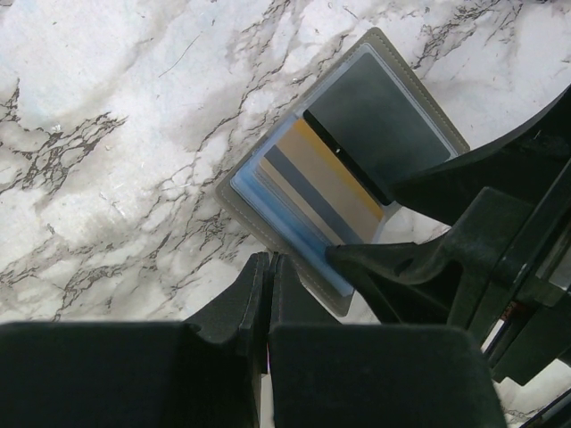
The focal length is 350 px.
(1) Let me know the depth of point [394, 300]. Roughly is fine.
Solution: About 15cm
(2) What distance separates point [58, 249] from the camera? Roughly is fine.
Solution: About 21cm
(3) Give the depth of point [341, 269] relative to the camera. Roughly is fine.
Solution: About 18cm
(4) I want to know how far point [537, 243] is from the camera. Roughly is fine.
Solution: About 8cm
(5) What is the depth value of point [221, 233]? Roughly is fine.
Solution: About 23cm
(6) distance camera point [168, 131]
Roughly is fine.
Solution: About 21cm
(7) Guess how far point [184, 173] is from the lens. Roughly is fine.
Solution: About 22cm
